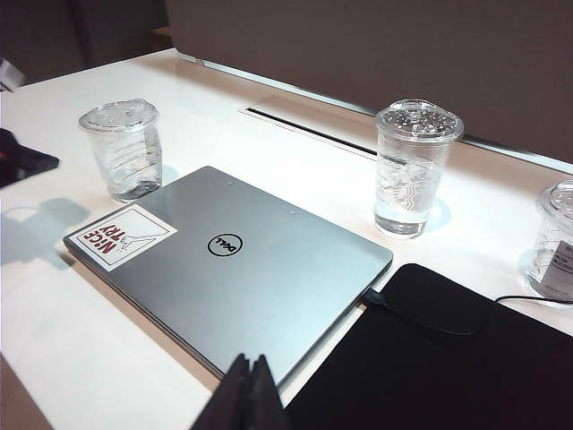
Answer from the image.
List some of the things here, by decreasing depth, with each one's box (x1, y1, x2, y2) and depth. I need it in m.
clear plastic cup: [79, 99, 162, 202]; 0.526 m
silver laptop: [64, 167, 392, 383]; 0.448 m
clear plastic cup: [374, 99, 464, 238]; 0.427 m
black cable: [361, 288, 481, 336]; 0.420 m
clear plastic cup: [526, 180, 573, 300]; 0.410 m
black desk mat: [286, 264, 573, 430]; 0.358 m

